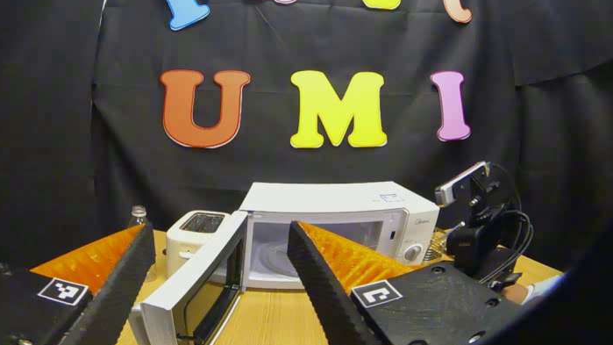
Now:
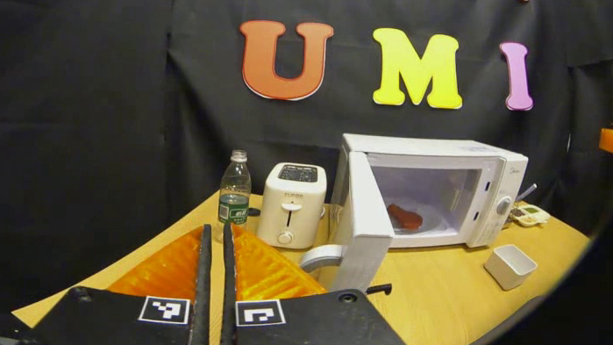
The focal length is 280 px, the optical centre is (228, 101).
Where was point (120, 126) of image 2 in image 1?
[51, 174]
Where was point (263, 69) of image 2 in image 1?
[182, 119]
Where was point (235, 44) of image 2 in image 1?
[156, 94]
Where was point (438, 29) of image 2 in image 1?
[363, 65]
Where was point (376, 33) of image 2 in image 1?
[294, 77]
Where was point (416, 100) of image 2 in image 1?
[336, 141]
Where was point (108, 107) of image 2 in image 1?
[38, 157]
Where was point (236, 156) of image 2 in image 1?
[135, 211]
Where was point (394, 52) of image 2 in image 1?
[312, 95]
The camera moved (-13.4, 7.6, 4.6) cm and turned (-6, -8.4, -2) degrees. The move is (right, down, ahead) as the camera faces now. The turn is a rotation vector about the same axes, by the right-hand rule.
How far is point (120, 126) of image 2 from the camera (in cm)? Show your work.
Same point in image 1: (51, 174)
Lens distortion: too large to triangulate
Depth by eye: about 78.9 cm
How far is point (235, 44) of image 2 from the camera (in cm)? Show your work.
Same point in image 1: (156, 94)
Lens distortion: too large to triangulate
Depth by eye: about 92.2 cm
